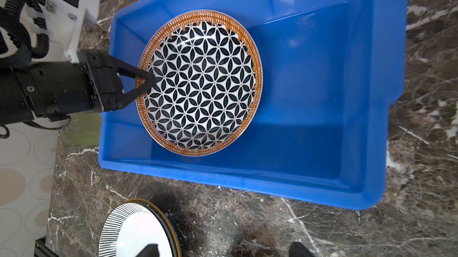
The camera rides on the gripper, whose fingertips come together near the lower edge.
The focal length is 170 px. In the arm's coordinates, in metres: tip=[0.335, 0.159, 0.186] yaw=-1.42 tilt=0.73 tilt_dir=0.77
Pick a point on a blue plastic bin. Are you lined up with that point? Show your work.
Blue plastic bin: pixel (308, 152)
Where the gripper would land if it went straight down: (279, 202)
Gap right in the picture: about 0.040 m
Gap up in the picture: about 0.065 m
Picture right, in the arm's axes = (cos(yaw), sin(yaw)) = (cos(-1.42), sin(-1.42)) = (0.150, -0.989)
Picture up, in the arm's axes = (-sin(yaw), cos(yaw)) = (0.989, 0.150)
Move = gap right * picture right + gap up * picture up = 0.040 * (0.150, -0.989) + 0.065 * (0.989, 0.150) = (0.070, -0.030) m
Goal = tip + move = (0.335, 0.159) + (0.070, -0.030) = (0.405, 0.129) m
Distance to move = sqrt(0.070^2 + (-0.030)^2) = 0.076 m
Lined up (within 0.02 m)? 0.076 >= 0.02, so no
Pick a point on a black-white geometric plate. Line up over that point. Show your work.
Black-white geometric plate: pixel (199, 107)
Where the gripper would land if it went straight down: (279, 202)
Gap right in the picture: about -0.115 m
Gap up in the picture: about 0.139 m
Picture right, in the arm's axes = (cos(yaw), sin(yaw)) = (cos(-1.42), sin(-1.42)) = (0.150, -0.989)
Picture up, in the arm's axes = (-sin(yaw), cos(yaw)) = (0.989, 0.150)
Move = gap right * picture right + gap up * picture up = -0.115 * (0.150, -0.989) + 0.139 * (0.989, 0.150) = (0.120, 0.135) m
Goal = tip + move = (0.335, 0.159) + (0.120, 0.135) = (0.455, 0.294) m
Distance to move = sqrt(0.120^2 + 0.135^2) = 0.181 m
Lined up to begin with (within 0.02 m)? 0.181 >= 0.02, so no
